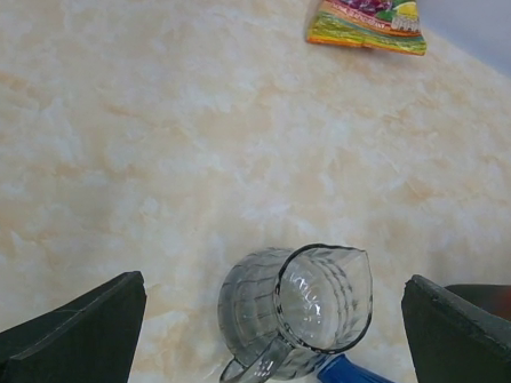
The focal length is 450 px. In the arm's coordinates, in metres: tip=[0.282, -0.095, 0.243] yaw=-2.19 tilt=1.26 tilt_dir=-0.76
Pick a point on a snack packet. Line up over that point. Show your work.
Snack packet: pixel (367, 10)
Where the gripper would land: (152, 349)
Error right in the image ≈ 0.188 m
Error up in the image ≈ 0.362 m
Image right, in the arm's axes = (cos(yaw), sin(yaw)) = (cos(-2.19), sin(-2.19)) = (-0.580, -0.814)
Image up, in the arm's axes = (-sin(yaw), cos(yaw)) = (0.814, -0.580)
Move = error right × image right + error up × image up = 0.188 × (-0.580, -0.814) + 0.362 × (0.814, -0.580) = (0.186, -0.363) m
Goal = tip + move = (0.282, -0.095) + (0.186, -0.363) = (0.468, -0.458) m
Distance to move = √(0.186² + (-0.363)²) = 0.408 m
Already lined up (within 0.02 m)? 0.408 ≥ 0.02, so no
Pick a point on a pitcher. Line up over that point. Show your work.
Pitcher: pixel (293, 308)
Where the gripper would land: (152, 349)
Error right in the image ≈ 0.111 m
Error up in the image ≈ 0.037 m
Image right, in the arm's axes = (cos(yaw), sin(yaw)) = (cos(-2.19), sin(-2.19)) = (-0.580, -0.814)
Image up, in the arm's axes = (-sin(yaw), cos(yaw)) = (0.814, -0.580)
Move = error right × image right + error up × image up = 0.111 × (-0.580, -0.814) + 0.037 × (0.814, -0.580) = (-0.034, -0.112) m
Goal = tip + move = (0.282, -0.095) + (-0.034, -0.112) = (0.248, -0.207) m
Distance to move = √((-0.034)² + (-0.112)²) = 0.117 m
Already lined up (within 0.02 m)? 0.117 ≥ 0.02, so no
